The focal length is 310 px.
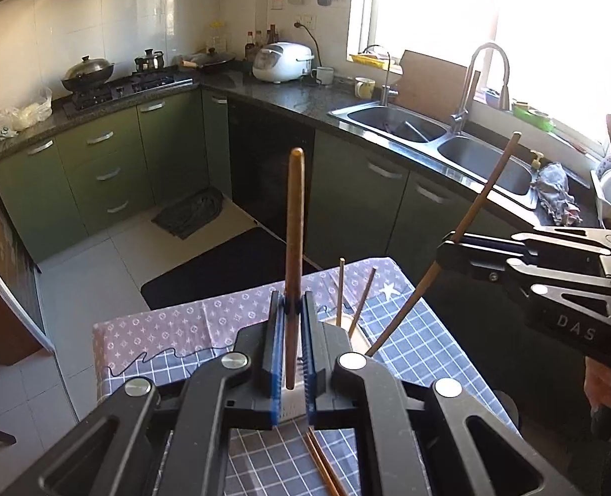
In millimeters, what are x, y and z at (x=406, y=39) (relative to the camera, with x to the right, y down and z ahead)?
(523, -1024, 1216)

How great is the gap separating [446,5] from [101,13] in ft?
6.422

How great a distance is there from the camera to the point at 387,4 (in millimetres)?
1172

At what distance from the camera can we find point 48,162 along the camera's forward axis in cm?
108.3

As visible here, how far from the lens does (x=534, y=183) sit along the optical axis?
799mm

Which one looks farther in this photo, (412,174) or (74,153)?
(74,153)

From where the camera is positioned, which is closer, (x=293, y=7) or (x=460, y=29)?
(x=460, y=29)

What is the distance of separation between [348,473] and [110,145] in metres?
1.678

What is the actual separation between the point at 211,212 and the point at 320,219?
843 mm

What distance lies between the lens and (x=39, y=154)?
3.343 ft

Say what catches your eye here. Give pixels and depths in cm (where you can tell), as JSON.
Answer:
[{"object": "double sink", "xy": [433, 139]}, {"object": "utensil holder", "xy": [361, 341]}, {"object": "brown chopstick", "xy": [294, 249], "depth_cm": 11.5}]

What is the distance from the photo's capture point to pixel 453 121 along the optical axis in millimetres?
1033

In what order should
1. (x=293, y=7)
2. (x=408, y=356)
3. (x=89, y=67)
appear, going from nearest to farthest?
1. (x=408, y=356)
2. (x=89, y=67)
3. (x=293, y=7)

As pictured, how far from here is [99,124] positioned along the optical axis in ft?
3.924

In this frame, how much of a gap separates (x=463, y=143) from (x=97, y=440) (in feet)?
4.264

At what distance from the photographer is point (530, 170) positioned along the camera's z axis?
929mm

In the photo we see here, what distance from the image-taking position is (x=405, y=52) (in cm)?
118.8

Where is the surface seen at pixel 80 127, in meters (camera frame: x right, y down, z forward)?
(-1.102, -0.574, 1.123)
